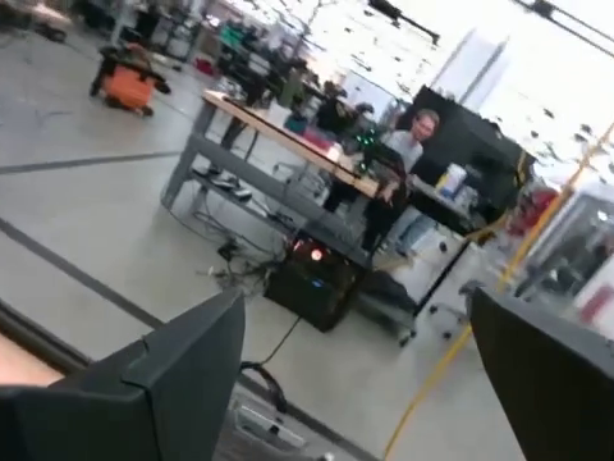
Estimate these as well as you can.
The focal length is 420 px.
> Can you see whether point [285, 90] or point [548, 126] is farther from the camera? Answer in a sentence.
Point [548, 126] is the farther one.
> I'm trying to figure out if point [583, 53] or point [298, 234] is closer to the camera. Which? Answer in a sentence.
Point [298, 234] is the nearer one.
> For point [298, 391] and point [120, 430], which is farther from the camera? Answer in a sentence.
The more distant is point [298, 391].
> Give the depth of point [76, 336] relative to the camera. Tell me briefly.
Estimated at 1.58 m.
